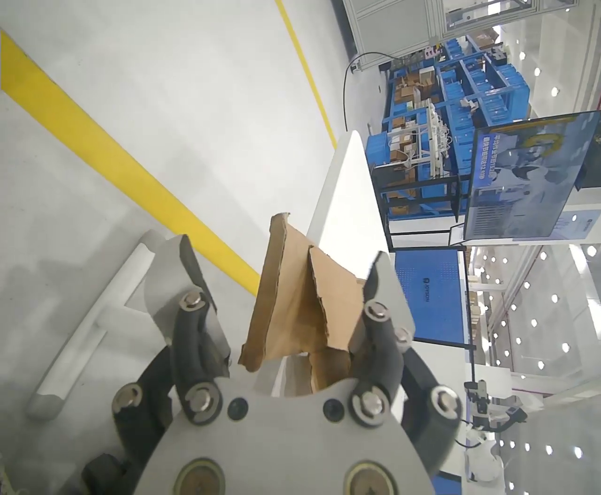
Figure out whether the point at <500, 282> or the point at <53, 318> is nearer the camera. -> The point at <53, 318>
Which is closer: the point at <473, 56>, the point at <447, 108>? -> The point at <447, 108>
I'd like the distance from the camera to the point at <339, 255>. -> 0.7 feet
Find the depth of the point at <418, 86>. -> 13.6 feet
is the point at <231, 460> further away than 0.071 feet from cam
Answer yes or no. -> Yes
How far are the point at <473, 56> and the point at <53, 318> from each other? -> 22.1 feet
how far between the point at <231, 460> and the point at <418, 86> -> 19.1 feet
